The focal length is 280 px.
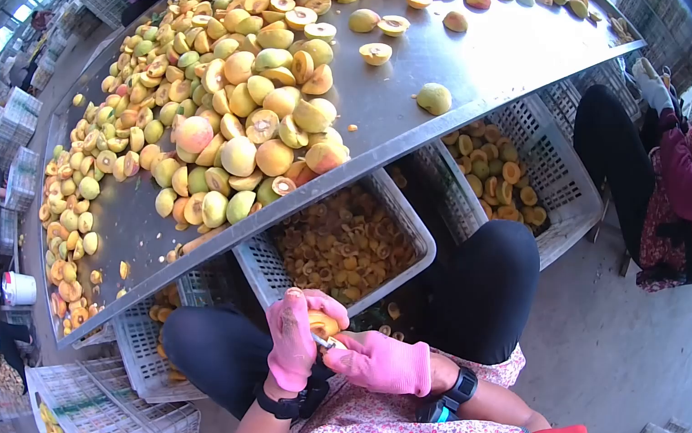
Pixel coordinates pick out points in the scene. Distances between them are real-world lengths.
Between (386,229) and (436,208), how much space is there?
0.19 metres

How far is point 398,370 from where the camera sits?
0.27 metres

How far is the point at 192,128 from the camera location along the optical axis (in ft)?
1.33

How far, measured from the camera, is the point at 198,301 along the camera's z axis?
63.6cm

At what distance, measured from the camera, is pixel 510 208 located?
0.71m

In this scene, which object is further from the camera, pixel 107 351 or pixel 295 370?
pixel 107 351

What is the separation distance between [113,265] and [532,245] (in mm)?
807

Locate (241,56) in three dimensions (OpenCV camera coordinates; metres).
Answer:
(-0.184, -0.298, 0.428)

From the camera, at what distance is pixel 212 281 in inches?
29.01

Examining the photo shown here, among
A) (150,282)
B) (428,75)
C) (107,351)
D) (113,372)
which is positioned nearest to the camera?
(150,282)

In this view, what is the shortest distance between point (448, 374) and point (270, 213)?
0.32m

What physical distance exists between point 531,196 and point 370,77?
0.61 meters

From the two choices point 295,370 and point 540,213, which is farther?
point 540,213

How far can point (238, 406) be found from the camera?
36.3cm

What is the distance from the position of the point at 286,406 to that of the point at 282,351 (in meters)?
0.09

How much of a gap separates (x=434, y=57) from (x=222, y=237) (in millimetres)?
512

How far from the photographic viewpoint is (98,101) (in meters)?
0.63

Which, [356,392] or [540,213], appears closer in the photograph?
[356,392]

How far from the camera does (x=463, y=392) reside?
0.878 feet

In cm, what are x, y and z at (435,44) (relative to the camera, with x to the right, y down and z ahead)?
(19.2, -35.9, 48.6)

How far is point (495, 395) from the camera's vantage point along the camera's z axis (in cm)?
27.2

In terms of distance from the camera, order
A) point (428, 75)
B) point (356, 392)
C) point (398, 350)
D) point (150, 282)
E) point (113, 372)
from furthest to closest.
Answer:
point (113, 372) > point (428, 75) > point (150, 282) > point (356, 392) > point (398, 350)

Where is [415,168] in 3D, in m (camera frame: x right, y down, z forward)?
(0.206, -0.143, 0.802)
